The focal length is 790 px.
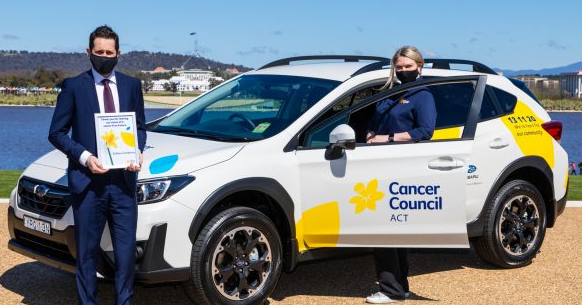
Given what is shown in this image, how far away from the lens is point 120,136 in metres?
4.41

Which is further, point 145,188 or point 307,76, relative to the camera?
point 307,76

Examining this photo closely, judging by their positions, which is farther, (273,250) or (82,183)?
(273,250)

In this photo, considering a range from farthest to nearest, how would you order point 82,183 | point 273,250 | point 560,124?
point 560,124
point 273,250
point 82,183

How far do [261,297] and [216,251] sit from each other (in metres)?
0.53

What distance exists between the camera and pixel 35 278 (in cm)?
631

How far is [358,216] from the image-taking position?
17.9 feet

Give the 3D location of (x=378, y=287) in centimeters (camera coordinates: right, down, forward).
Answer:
(69, 106, 622)

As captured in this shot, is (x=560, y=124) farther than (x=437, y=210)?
Yes

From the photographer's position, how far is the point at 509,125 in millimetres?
6628

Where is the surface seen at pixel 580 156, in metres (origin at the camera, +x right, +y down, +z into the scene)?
(28.44, 0.39, 77.80)

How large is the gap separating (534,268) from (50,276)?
13.5 feet

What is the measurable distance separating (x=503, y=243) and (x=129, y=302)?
11.1 feet

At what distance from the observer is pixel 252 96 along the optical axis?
20.8 feet

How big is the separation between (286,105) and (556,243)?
369 cm

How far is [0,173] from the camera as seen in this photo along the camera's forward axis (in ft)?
53.7

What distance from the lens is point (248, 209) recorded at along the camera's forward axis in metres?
5.19

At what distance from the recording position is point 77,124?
4488 millimetres

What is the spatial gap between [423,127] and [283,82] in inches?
48.5

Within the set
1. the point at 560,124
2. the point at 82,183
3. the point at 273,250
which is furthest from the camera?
the point at 560,124

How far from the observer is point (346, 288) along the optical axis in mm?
6154

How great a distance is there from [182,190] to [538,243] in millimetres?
3536

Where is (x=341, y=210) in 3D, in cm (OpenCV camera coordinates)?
(35, 40, 543)
